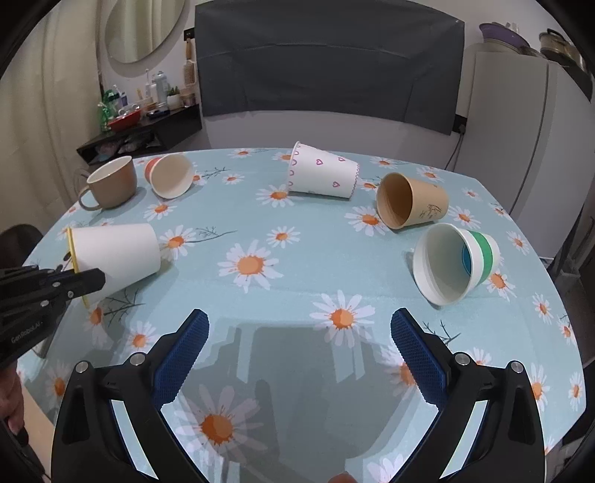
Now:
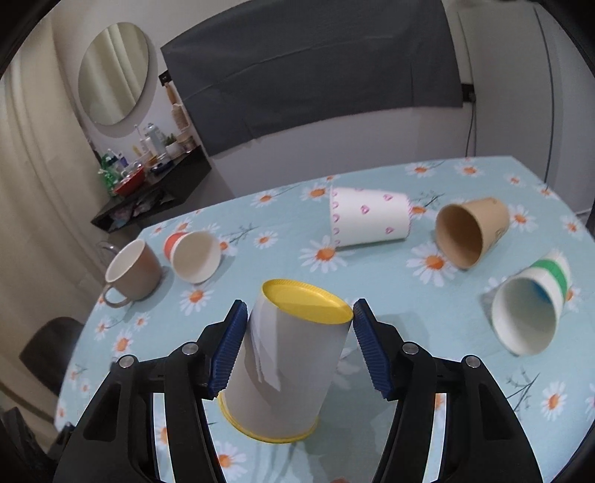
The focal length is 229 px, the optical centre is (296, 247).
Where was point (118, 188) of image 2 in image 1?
[111, 123]
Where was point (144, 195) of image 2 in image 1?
[134, 134]
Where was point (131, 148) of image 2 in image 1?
[135, 90]
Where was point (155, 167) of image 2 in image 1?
[151, 113]
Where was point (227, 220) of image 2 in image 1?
[204, 162]
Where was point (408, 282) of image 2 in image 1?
[341, 227]
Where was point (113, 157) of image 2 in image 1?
[116, 94]
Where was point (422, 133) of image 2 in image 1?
[404, 147]
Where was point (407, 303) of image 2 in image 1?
[336, 240]
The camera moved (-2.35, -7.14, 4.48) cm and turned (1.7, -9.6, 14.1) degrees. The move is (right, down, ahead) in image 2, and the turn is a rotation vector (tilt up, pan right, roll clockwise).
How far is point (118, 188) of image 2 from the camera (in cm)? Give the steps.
Match in image 1: (111, 123)
Lens distortion: too large to triangulate
Depth by eye ≈ 73.5 cm
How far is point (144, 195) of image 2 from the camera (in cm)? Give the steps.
Match in image 1: (134, 134)
Lens distortion: too large to triangulate
Depth by eye ≈ 79.1 cm
